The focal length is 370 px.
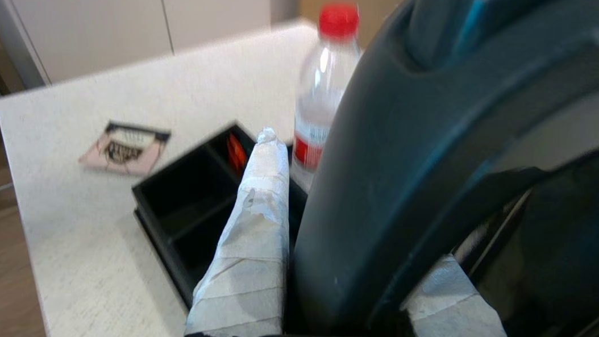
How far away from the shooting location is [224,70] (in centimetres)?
66.4

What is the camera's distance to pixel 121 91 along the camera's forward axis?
594 mm

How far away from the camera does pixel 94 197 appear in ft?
1.378

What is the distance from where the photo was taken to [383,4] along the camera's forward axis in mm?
2370

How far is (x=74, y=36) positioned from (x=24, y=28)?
151 millimetres

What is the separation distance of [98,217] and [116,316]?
127mm

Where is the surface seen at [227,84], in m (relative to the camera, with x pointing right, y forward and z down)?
(-0.122, 0.627, -0.140)

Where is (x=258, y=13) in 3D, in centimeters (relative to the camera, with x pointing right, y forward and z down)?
(-19.2, 175.4, -72.8)

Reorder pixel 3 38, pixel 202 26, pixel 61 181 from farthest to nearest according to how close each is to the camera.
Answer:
pixel 202 26 > pixel 3 38 > pixel 61 181

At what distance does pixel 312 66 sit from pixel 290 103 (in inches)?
11.17

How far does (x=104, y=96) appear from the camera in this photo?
1.915 feet

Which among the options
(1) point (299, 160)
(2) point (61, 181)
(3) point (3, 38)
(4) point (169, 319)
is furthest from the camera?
(3) point (3, 38)

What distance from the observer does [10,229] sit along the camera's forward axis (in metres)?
1.332

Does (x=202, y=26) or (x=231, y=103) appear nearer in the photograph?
(x=231, y=103)

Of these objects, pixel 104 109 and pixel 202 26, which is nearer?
pixel 104 109

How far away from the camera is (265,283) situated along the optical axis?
0.237ft

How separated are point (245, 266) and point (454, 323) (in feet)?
0.135

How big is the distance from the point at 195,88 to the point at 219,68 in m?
0.079

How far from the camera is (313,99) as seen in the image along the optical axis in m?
0.323

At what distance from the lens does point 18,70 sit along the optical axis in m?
1.395

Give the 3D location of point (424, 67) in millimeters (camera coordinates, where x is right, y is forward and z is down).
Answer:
(18, 54, -14)

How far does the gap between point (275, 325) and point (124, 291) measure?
0.321 meters

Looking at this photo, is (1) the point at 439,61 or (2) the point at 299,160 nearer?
(1) the point at 439,61
